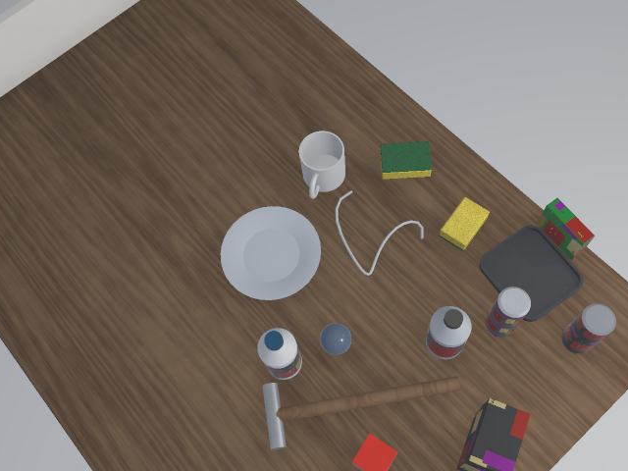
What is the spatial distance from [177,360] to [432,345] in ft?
1.519

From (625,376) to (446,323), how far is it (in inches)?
13.92

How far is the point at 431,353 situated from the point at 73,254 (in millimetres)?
721

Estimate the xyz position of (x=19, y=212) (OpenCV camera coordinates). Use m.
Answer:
(-0.605, -0.047, 1.402)

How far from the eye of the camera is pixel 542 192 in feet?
7.772

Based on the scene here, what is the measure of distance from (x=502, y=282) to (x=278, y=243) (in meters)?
0.429

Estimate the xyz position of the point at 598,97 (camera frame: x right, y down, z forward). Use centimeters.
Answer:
(103.7, -50.3, 250.3)

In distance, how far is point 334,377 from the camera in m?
1.224

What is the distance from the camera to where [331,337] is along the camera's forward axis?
1196 millimetres

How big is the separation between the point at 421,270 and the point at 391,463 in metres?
0.362

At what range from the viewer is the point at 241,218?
52.82 inches

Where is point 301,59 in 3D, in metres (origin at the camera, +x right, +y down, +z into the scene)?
(-0.027, -0.387, 1.504)

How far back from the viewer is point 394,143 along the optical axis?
136.5 cm

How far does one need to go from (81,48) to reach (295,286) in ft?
2.531

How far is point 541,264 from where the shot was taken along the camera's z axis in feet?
4.187

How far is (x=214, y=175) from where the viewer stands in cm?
140.5

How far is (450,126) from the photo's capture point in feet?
8.201

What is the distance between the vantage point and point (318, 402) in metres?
1.185
